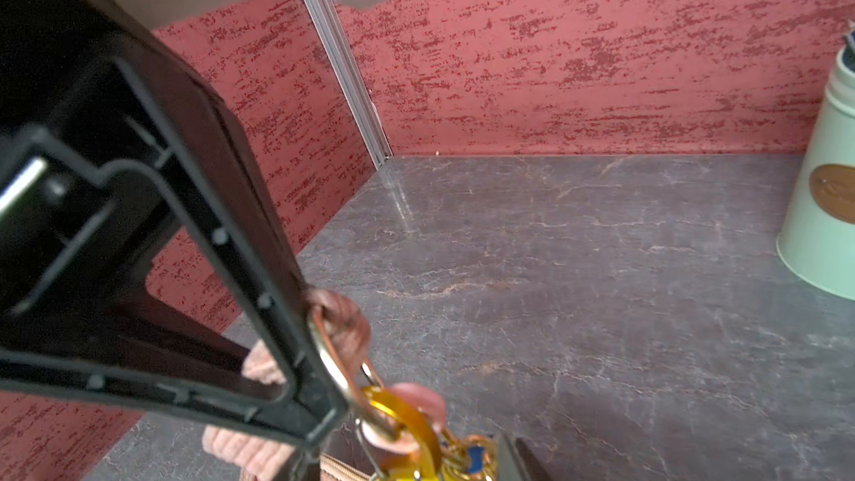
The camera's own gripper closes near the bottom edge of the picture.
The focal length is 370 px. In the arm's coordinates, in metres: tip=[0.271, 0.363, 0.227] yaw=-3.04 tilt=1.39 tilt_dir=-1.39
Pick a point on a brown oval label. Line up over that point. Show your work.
Brown oval label: at (835, 186)
Where the gripper would land: (406, 461)
Offset right in the picture: about 0.268 m
Offset up in the picture: about 0.186 m
Picture right, in the arm's axes = (cos(yaw), sin(yaw)) = (cos(-3.04), sin(-3.04)) = (-0.995, -0.101)
Picture up, in the arm's axes = (-sin(yaw), cos(yaw)) = (0.101, -0.995)
Move = offset right * picture right + offset up * picture up = 0.268 * (-0.995, -0.101) + 0.186 * (0.101, -0.995) = (-0.248, -0.212) m
Goal = tip + move = (0.271, 0.363) + (-0.248, -0.212) = (0.023, 0.151) m
Distance to move = sqrt((-0.248)^2 + (-0.212)^2) = 0.326 m
Lined up before moving (within 0.02 m)? 0.326 >= 0.02, so no
